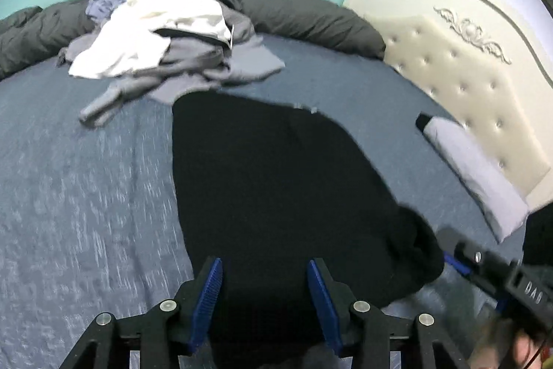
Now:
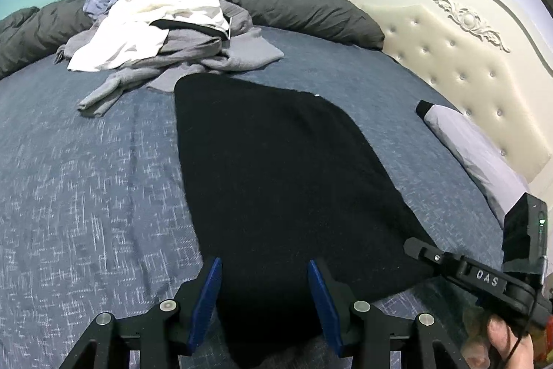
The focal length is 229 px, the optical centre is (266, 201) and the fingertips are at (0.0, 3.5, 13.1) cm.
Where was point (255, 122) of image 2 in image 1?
[255, 141]
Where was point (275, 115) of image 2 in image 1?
[275, 133]
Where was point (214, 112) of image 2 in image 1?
[215, 130]
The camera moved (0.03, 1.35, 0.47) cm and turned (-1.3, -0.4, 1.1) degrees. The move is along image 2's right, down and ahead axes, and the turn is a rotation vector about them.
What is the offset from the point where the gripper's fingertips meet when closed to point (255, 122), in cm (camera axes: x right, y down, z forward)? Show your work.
Match in image 1: (255, 141)
Lens distortion: too large to triangulate
Estimated depth ≈ 22.6 cm
Right of the camera ≈ -1.1 cm
Down from the camera ≈ -8.1 cm
From the fingertips = (right, down, depth) - fingertips = (-1.1, -8.1, 22.6) - (0.0, 3.5, 13.1) = (-1.1, -11.6, 9.5) cm
Between the fingers? no
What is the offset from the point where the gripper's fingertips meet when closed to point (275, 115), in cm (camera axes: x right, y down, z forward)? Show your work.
Match in image 1: (275, 133)
Lens distortion: too large to triangulate
Estimated depth ≈ 24.0 cm
Right of the camera ≈ 1.0 cm
Down from the camera ≈ -9.5 cm
From the fingertips = (right, down, depth) - fingertips = (1.0, -9.5, 24.0) - (0.0, 3.5, 13.1) = (1.0, -13.0, 10.9) cm
Between the fingers? no
